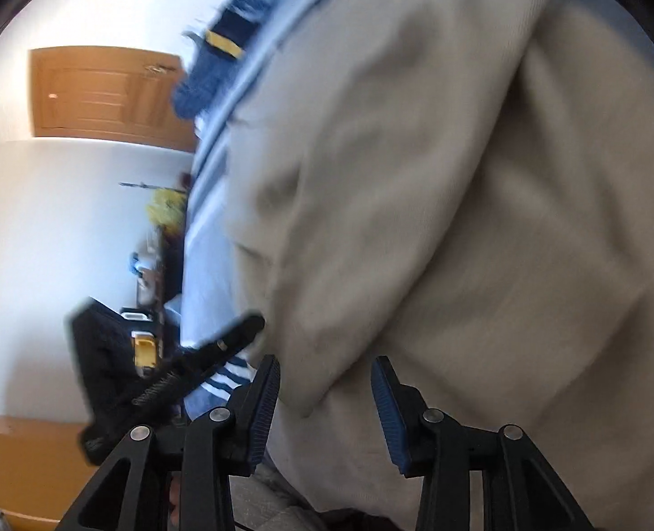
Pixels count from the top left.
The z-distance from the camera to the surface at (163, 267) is 142.2 cm.
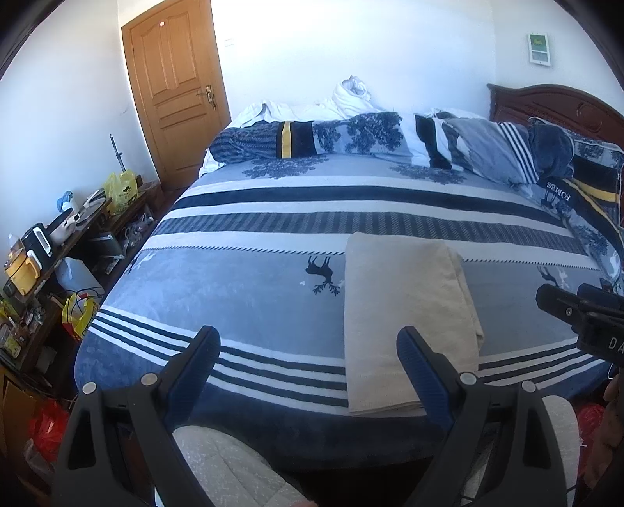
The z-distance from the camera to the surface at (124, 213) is 123.0 cm.
